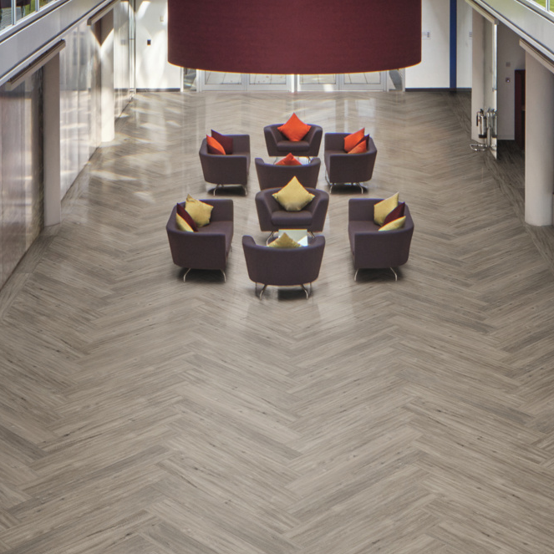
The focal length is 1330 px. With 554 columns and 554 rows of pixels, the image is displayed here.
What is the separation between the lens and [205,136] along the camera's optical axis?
23.3 m

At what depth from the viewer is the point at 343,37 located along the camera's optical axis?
22.0 ft

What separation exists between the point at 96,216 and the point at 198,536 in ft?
31.1

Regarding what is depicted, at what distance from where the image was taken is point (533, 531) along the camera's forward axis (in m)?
9.32

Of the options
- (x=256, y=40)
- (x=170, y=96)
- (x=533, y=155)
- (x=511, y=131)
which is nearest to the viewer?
(x=256, y=40)

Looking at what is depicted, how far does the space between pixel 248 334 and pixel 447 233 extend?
14.8 feet

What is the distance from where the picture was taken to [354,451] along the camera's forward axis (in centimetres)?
1068

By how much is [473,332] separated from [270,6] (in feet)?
24.0

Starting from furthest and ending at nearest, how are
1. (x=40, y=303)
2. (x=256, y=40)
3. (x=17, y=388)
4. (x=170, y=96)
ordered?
(x=170, y=96)
(x=40, y=303)
(x=17, y=388)
(x=256, y=40)

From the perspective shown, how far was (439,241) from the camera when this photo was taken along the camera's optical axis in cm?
1680

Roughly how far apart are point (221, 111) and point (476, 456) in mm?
16484

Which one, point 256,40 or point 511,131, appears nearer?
point 256,40

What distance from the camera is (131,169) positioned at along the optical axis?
833 inches

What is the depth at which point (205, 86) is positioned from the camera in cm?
2895

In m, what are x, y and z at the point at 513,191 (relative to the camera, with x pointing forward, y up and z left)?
(19.25, 1.23, -3.43)

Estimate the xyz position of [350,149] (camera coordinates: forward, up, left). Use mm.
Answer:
(20156, 1920, -1114)

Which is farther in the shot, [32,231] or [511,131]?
[511,131]

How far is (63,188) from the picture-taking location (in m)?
19.2

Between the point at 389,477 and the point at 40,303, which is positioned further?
the point at 40,303

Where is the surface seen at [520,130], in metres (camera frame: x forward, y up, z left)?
(23.06, 2.54, -4.23)

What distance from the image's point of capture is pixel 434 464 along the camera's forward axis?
10.4 meters

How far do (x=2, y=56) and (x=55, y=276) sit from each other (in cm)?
545

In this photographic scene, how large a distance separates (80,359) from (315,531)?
13.6 feet
